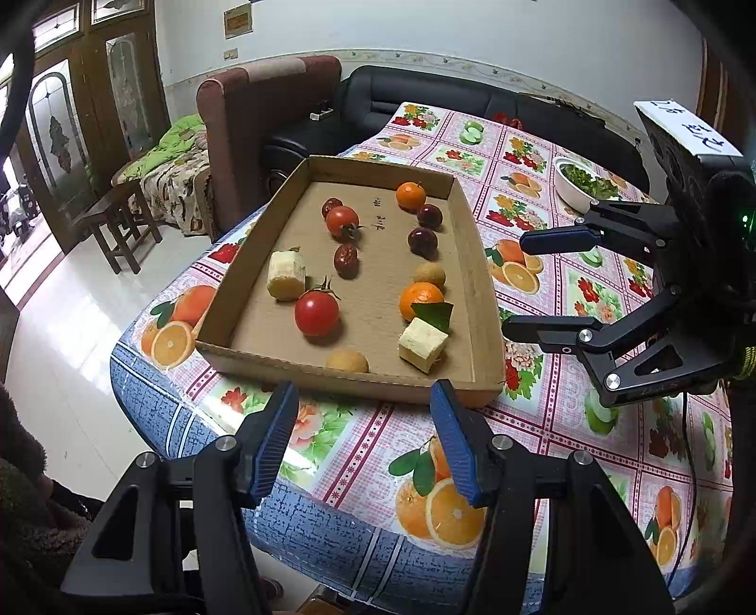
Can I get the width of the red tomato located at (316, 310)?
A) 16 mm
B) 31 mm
B
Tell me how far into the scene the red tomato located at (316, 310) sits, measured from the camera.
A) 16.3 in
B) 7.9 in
B
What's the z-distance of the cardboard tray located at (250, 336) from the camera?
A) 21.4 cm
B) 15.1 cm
A
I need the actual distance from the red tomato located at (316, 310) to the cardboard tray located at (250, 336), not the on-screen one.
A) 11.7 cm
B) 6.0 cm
B
